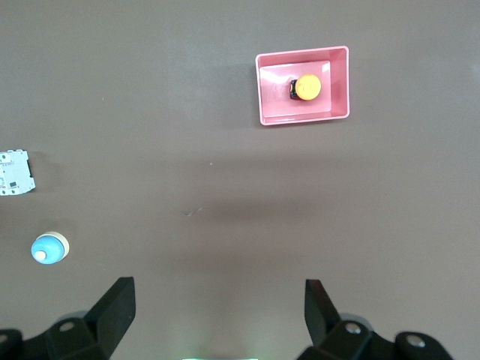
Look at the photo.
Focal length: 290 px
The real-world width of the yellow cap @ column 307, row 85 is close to 3.9 cm.
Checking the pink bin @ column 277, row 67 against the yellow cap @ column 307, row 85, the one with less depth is the yellow cap.
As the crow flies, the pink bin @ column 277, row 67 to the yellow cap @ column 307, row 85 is 9.4 cm.
